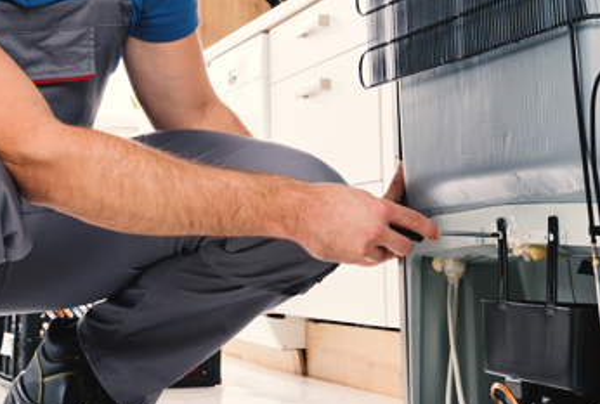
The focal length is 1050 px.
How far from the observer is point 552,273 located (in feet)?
3.72

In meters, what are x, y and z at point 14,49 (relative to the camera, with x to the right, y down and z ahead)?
(-0.35, -0.19, 1.27)

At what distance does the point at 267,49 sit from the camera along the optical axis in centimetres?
262

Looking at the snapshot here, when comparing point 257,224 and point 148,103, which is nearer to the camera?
point 257,224

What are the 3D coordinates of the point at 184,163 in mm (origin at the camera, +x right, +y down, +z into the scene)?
(-129, -43, 1168)

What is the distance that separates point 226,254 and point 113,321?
195 mm

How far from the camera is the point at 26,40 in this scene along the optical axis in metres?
1.28

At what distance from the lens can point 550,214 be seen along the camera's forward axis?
115 centimetres

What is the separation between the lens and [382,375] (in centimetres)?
236

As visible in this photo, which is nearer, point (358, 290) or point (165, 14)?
point (165, 14)

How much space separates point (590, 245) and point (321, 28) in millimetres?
1254

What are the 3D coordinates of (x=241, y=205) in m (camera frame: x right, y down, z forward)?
(-0.06, 0.00, 1.16)

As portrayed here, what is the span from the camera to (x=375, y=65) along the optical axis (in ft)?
4.93

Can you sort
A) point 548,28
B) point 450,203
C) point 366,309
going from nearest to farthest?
1. point 548,28
2. point 450,203
3. point 366,309

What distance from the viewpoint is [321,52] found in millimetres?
2272

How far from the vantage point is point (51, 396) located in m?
1.38

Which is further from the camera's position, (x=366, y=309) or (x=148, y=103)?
(x=366, y=309)

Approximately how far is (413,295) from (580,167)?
1.33ft

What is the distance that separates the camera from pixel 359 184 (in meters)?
2.14

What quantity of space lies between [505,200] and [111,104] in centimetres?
330

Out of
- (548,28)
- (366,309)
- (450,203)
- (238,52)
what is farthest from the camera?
(238,52)

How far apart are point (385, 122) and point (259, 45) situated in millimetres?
721

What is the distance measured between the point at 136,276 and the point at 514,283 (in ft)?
1.66
